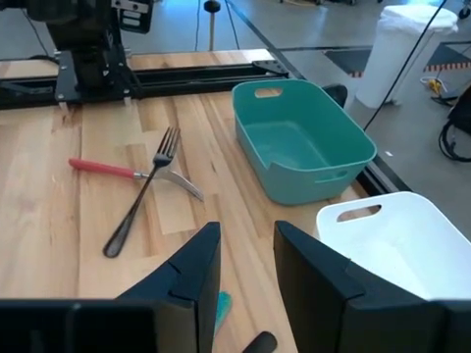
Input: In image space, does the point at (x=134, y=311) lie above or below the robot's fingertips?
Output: below
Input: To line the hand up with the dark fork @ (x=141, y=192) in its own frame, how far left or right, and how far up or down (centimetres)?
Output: 11.1 left, 10.5 down
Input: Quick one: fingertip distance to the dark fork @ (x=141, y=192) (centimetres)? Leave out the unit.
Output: 31.8
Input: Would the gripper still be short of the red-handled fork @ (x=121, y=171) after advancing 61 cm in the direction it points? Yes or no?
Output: no
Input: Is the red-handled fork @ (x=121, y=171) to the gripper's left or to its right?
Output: left
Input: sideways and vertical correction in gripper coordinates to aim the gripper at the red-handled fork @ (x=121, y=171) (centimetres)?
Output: 14.5 left, 8.7 down
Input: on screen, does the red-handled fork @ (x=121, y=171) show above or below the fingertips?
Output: above
